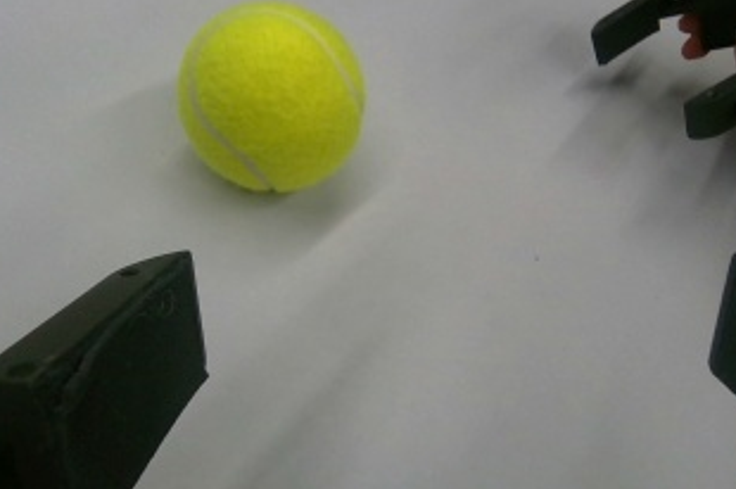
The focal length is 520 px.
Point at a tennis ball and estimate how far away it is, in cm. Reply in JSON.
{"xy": [269, 84], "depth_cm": 16.0}
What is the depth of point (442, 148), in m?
0.253
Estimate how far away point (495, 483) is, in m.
0.174
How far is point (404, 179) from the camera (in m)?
0.235
